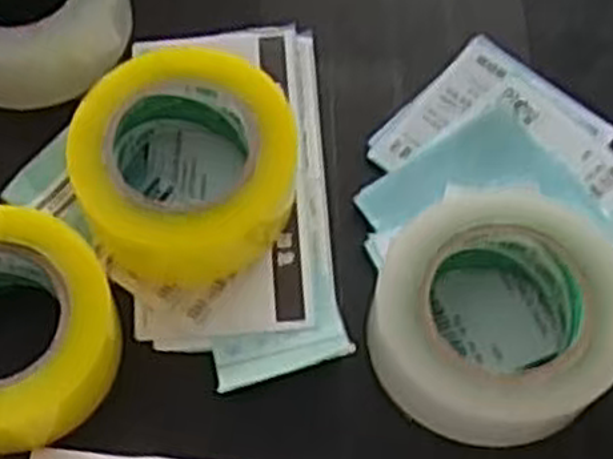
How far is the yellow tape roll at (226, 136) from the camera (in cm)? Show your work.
Endpoints: (189, 44), (189, 291)
Actual span ≈ 13.6 cm
Span in pixels = 291 − 44 = 247 px
Focal length ≈ 960 px
Depth = focal length × actual span / span in pixels = 960 × 13.6 / 247 = 52.9 cm
